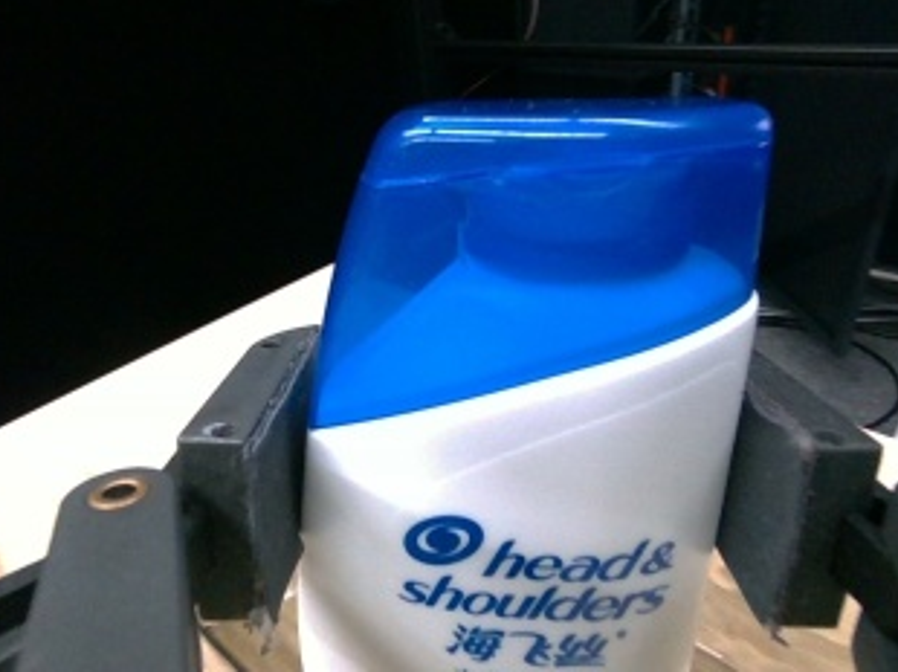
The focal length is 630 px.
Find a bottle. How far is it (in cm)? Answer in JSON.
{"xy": [531, 412], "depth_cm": 7.2}
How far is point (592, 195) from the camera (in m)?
0.069
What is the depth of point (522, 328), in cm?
7.3
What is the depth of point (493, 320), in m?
0.073
